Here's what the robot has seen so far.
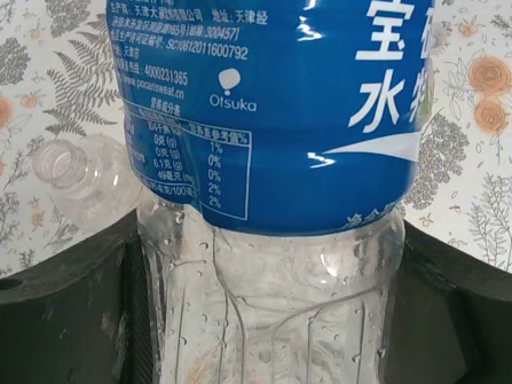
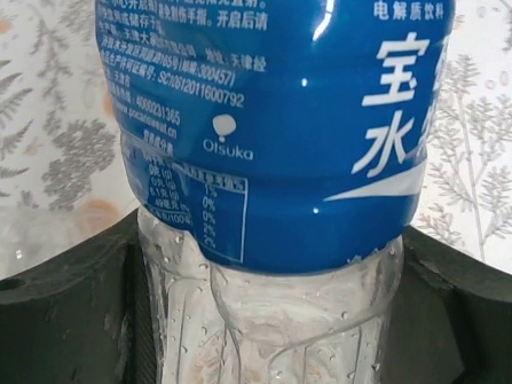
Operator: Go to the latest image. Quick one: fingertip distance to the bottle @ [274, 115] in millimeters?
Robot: approx 91 millimetres
